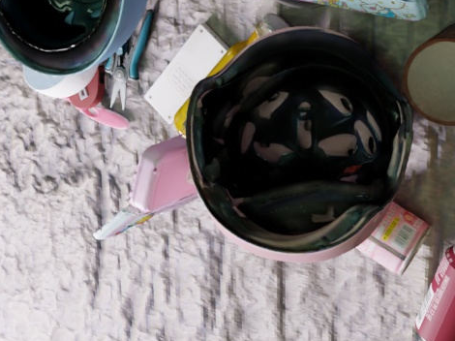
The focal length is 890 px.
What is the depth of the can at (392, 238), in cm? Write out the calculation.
Opposite edges: (410, 211), (377, 263)
Actual size ≈ 6.8 cm
Size in pixels = sqrt((410 - 377)^2 + (263 - 211)^2) = 62 px
Distance from the camera = focal length * actual size / size in pixels = 890 * 6.8 / 62 = 97.6 cm
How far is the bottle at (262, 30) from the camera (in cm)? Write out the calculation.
Opposite edges: (279, 16), (174, 126)
Actual size ≈ 17.9 cm
Size in pixels = sqrt((279 - 174)^2 + (126 - 16)^2) = 152 px
Distance from the camera = focal length * actual size / size in pixels = 890 * 17.9 / 152 = 104.8 cm
